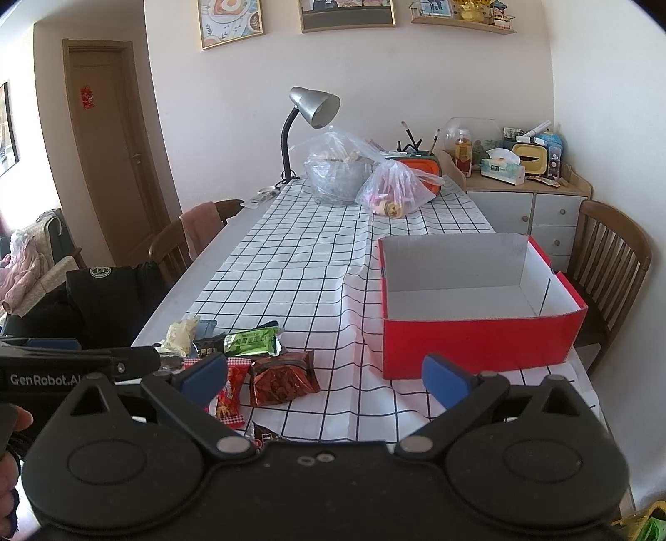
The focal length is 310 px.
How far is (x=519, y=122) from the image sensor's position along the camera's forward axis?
1057 mm

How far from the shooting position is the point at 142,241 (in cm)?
242.1

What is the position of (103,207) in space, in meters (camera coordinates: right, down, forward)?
(-1.730, -0.580, 1.873)

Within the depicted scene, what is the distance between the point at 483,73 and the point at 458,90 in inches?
6.16

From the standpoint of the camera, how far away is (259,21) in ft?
2.99

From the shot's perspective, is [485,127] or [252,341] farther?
[485,127]

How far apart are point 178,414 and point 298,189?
112.2cm

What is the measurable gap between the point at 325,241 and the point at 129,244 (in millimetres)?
2236

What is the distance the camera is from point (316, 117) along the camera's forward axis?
36.14 inches

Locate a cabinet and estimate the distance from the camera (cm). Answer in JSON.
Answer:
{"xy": [528, 208], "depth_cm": 94.8}

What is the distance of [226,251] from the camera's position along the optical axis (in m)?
0.79

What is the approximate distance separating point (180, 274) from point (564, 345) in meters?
1.09

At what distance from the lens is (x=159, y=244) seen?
900 millimetres

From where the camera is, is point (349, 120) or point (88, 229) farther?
point (88, 229)

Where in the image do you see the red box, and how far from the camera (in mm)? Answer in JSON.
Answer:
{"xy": [478, 339], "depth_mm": 331}

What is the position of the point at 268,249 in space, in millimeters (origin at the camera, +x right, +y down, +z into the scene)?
(-149, -85, 765)

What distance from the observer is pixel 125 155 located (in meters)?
2.10

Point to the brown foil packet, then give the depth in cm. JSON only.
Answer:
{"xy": [283, 378], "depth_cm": 36.7}

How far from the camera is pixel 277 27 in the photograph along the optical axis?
0.94m

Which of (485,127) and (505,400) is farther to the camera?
(485,127)
